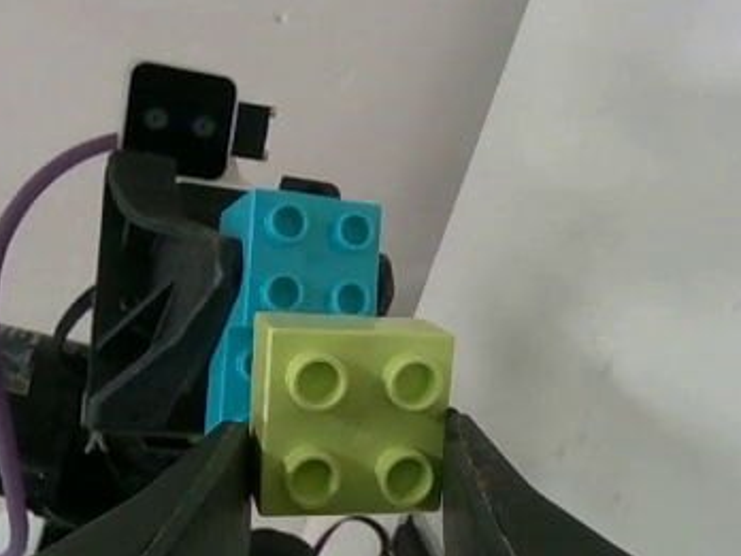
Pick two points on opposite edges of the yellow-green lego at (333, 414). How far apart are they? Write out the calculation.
Physical size ≈ 3.2 cm
Endpoints: (252, 414), (446, 414)
Size in pixels = 446 − 252 = 194 px
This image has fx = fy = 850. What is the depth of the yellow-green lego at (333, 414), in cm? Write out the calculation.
Depth = focal length × physical size ÷ size in pixels = 850 × 3.2 ÷ 194 = 14.0 cm
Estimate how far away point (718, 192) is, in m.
0.360
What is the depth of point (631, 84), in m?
0.451
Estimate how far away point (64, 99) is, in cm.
63.9
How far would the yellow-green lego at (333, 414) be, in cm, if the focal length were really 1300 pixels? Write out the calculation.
Depth = focal length × physical size ÷ size in pixels = 1300 × 3.2 ÷ 194 = 21.4 cm
